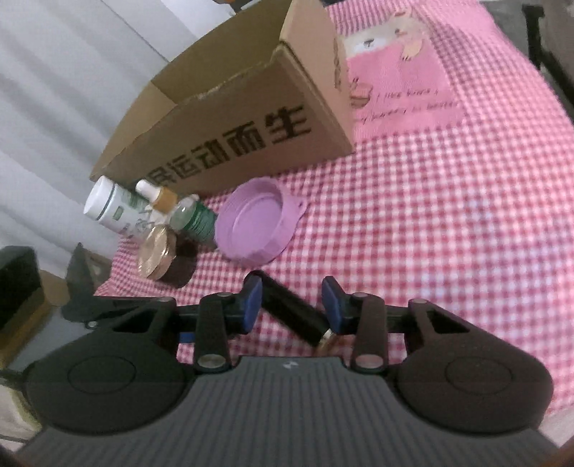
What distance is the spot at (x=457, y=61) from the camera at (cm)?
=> 19.1
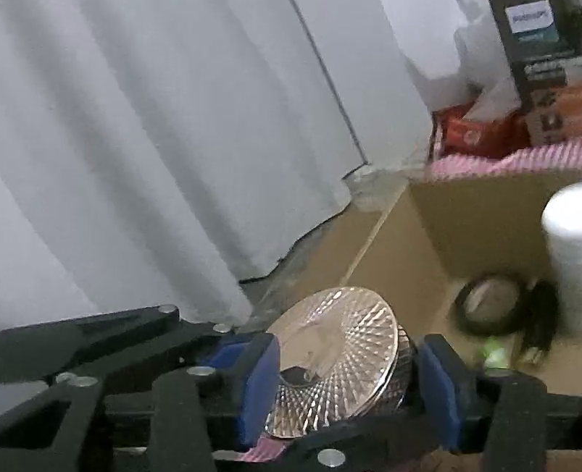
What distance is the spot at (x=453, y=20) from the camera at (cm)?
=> 162.3
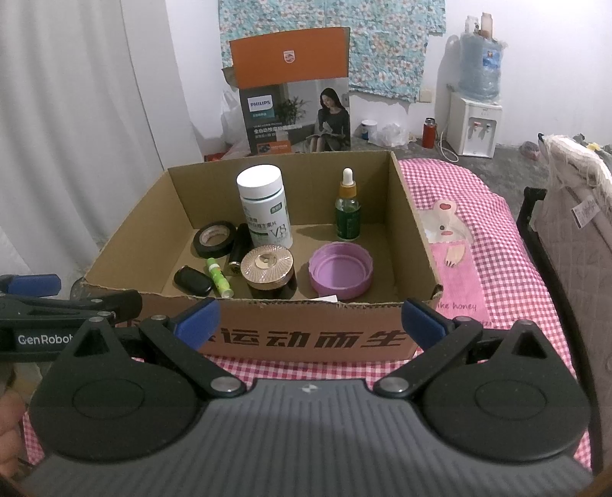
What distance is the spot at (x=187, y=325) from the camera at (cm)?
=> 9.0
